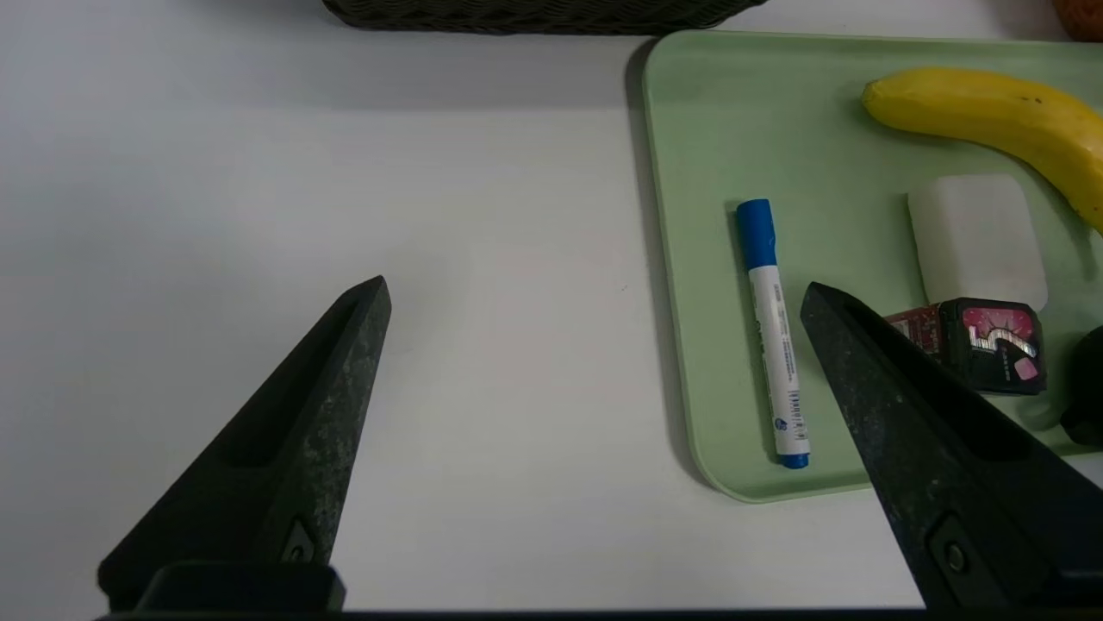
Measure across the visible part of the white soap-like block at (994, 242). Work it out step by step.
Actual span ≈ 6.7 cm
Opposite edges: (919, 257), (1035, 235)
Span in pixels = √((1035 - 919)² + (257 - 235)²) = 118 px
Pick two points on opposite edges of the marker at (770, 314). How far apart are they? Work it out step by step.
Actual span ≈ 14.4 cm
Opposite edges: (751, 200), (797, 468)
Span in pixels = √((797 - 751)² + (468 - 200)²) = 272 px
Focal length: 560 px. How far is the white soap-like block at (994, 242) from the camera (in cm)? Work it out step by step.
Depth = focal length · actual span / span in pixels = 560 · 6.7 / 118 = 31.8 cm
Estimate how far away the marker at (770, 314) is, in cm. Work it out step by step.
Depth = focal length · actual span / span in pixels = 560 · 14.4 / 272 = 29.6 cm
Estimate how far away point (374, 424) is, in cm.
26.8
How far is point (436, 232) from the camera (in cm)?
29.1
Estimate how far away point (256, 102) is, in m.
0.289
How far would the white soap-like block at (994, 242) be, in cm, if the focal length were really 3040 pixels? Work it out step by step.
Depth = focal length · actual span / span in pixels = 3040 · 6.7 / 118 = 172.6 cm
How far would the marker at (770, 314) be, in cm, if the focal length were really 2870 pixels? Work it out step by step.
Depth = focal length · actual span / span in pixels = 2870 · 14.4 / 272 = 151.9 cm
